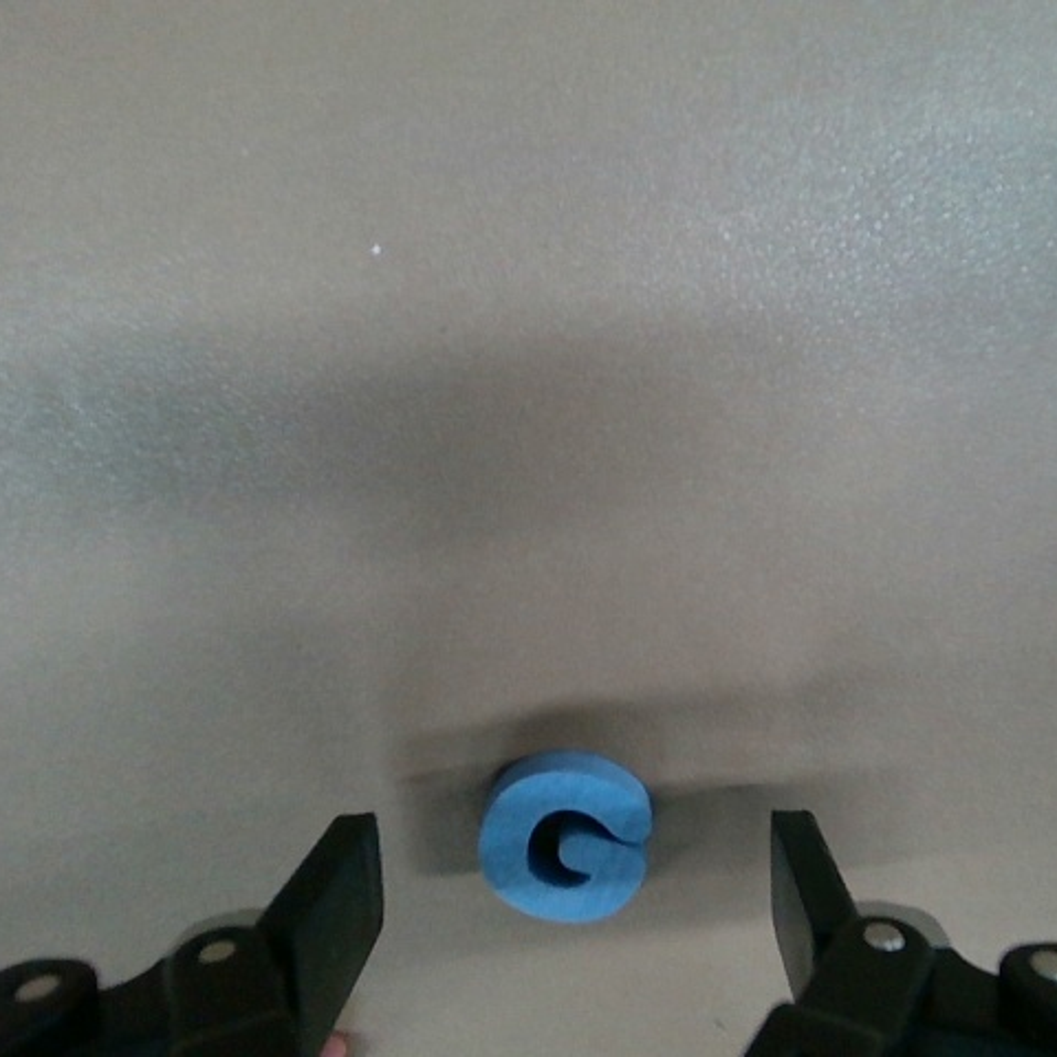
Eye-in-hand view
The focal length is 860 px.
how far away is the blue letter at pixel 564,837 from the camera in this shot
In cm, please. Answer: 15.3 cm
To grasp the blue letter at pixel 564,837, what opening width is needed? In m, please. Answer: 0.030 m
